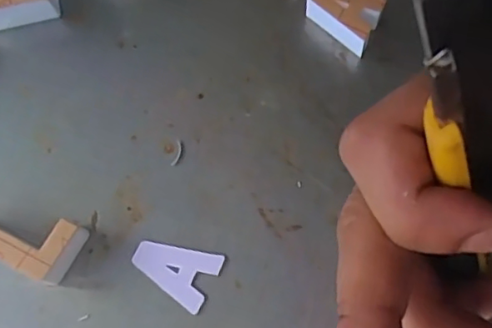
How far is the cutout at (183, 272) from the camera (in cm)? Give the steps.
Edge pixels: (131, 259), (205, 299)
True size ~ 8.2 cm
Apparent size = sqrt((205 - 131)**2 + (299 - 259)**2) = 84 px
Focal length ~ 560 px
Distance = focal length * true size / apparent size = 560 * 8.2 / 84 = 54.7 cm
